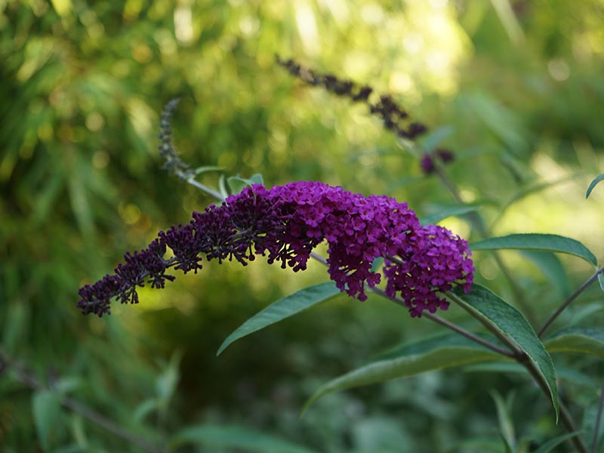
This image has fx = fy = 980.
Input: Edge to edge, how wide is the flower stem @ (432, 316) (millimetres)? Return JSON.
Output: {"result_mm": 3}
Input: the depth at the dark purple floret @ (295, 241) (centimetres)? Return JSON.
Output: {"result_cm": 40.9}
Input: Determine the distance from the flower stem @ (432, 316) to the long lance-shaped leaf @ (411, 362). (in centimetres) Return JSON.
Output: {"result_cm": 4.8}
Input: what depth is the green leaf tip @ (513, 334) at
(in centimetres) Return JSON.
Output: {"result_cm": 39.3}
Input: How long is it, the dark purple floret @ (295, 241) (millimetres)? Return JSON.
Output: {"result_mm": 160}
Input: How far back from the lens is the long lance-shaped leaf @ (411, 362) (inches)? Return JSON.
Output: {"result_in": 18.6}
